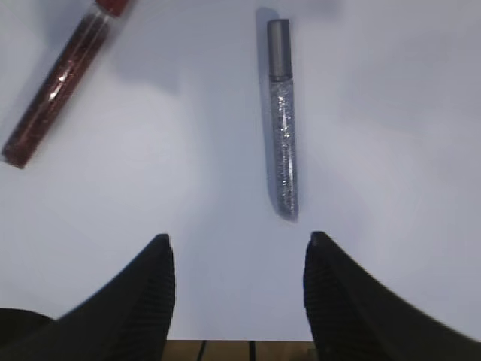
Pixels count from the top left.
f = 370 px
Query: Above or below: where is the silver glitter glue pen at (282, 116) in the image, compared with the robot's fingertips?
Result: Above.
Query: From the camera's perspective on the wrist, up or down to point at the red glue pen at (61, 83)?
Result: Up.
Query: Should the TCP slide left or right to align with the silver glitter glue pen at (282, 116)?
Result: Right.
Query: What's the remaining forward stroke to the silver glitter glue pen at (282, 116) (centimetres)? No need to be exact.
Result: ~11cm.
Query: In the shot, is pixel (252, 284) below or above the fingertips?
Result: Below.
